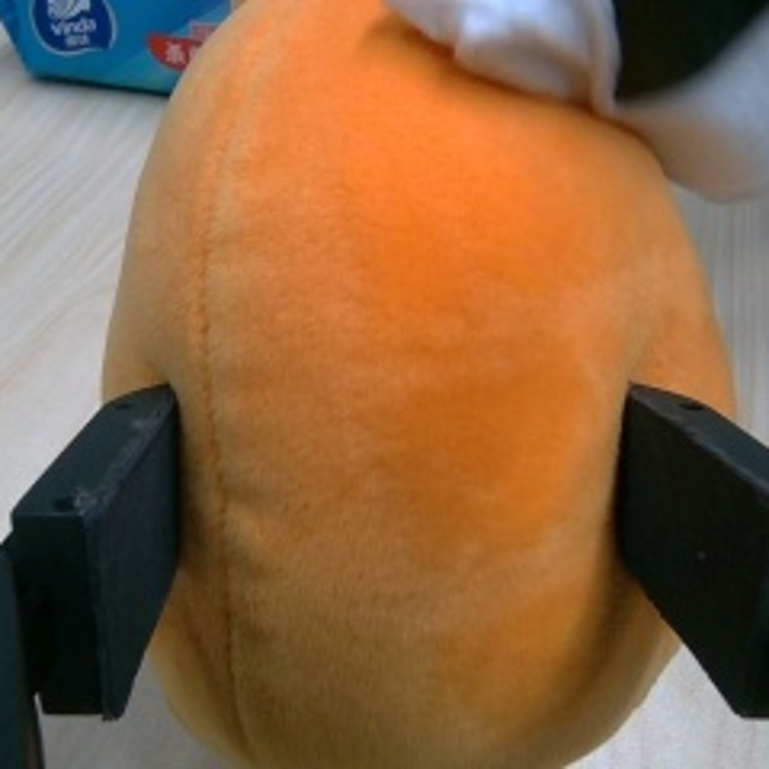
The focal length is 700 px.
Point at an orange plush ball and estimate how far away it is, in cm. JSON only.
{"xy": [414, 280], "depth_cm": 7.6}
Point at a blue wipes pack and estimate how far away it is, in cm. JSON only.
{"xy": [123, 43], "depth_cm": 27.5}
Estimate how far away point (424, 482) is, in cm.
7.5
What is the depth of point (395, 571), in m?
0.075
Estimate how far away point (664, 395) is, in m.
0.088
